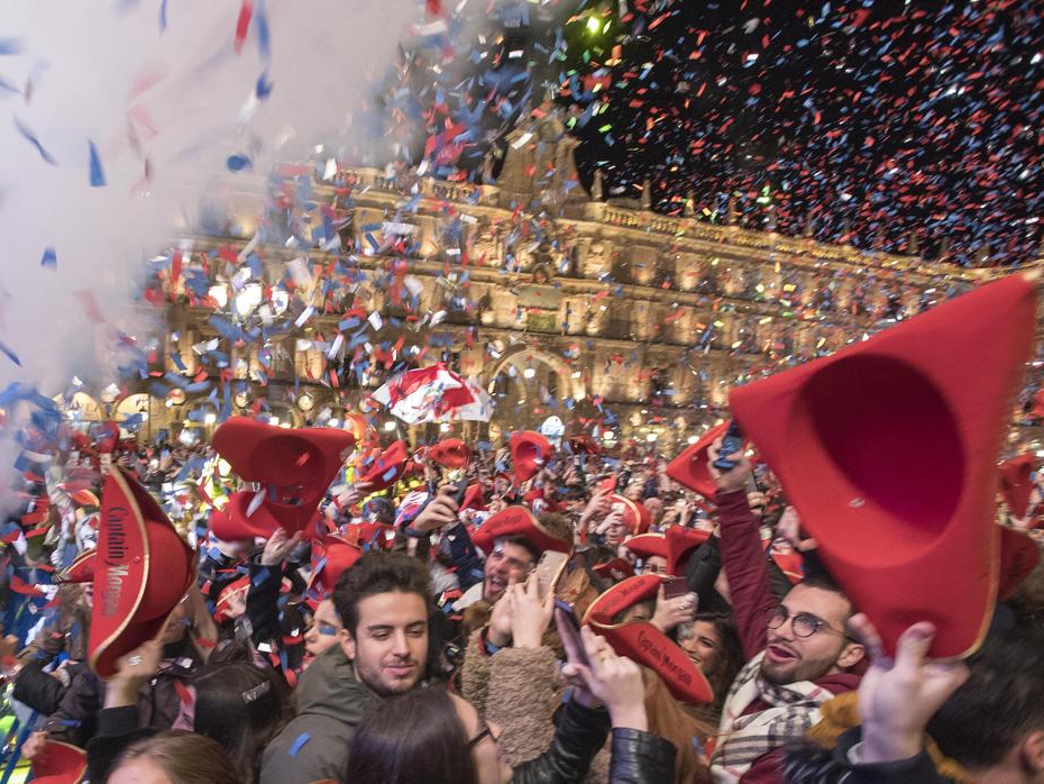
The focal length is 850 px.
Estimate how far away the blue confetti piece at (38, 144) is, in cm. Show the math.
Edge pixels: (14, 118), (56, 165)
Physical span ≈ 20.7 cm
Span in the image = sqrt((56 - 14)^2 + (165 - 118)^2) = 63 px
Distance = focal length * physical span / span in the image = 850 * 20.7 / 63 = 279.3 cm
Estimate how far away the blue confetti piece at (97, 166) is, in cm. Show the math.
Edge pixels: (90, 141), (98, 187)
Physical span ≈ 15.7 cm
Span in the image = sqrt((98 - 90)^2 + (187 - 141)^2) = 47 px
Distance = focal length * physical span / span in the image = 850 * 15.7 / 47 = 283.9 cm
